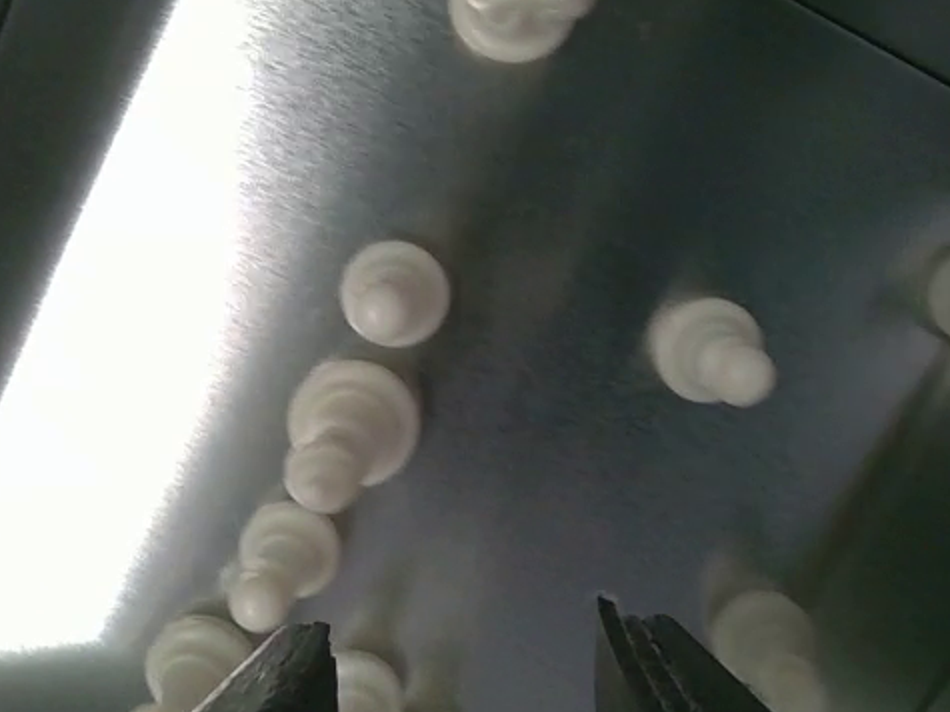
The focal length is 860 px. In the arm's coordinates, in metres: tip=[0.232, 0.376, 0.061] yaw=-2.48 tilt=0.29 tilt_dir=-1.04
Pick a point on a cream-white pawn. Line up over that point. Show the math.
Cream-white pawn: pixel (355, 419)
Where the gripper would land: (478, 527)
Offset right in the image: about -0.018 m
Offset up in the image: about 0.021 m
Image right, in the arm's axes = (cos(yaw), sin(yaw)) = (cos(-2.48), sin(-2.48)) = (-0.789, -0.614)
Image up, in the arm's axes = (-sin(yaw), cos(yaw)) = (0.614, -0.789)
Move = offset right * image right + offset up * image up = -0.018 * (-0.789, -0.614) + 0.021 * (0.614, -0.789) = (0.027, -0.006) m
New position = tip + move = (0.232, 0.376) + (0.027, -0.006) = (0.259, 0.370) m
Distance to move = sqrt(0.027^2 + (-0.006)^2) = 0.028 m
Lined up already (within 0.02 m)? 0.028 >= 0.02, so no
